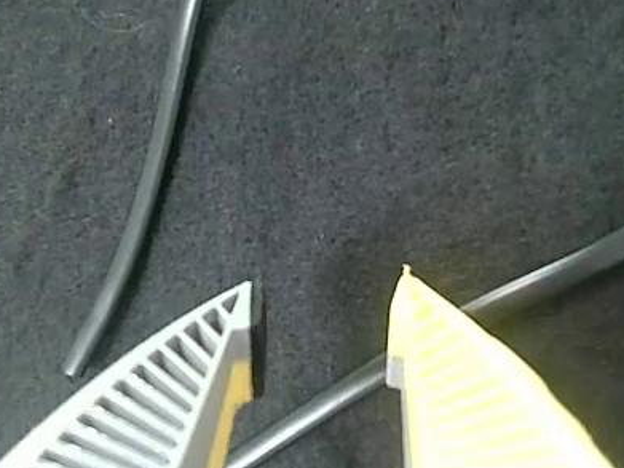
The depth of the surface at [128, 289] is 6.0 inches.
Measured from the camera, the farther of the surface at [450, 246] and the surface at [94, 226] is the surface at [94, 226].
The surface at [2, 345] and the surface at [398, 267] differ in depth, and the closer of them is the surface at [398, 267].
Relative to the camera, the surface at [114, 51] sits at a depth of 5.9 inches.
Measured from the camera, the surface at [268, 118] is 5.5 inches away.
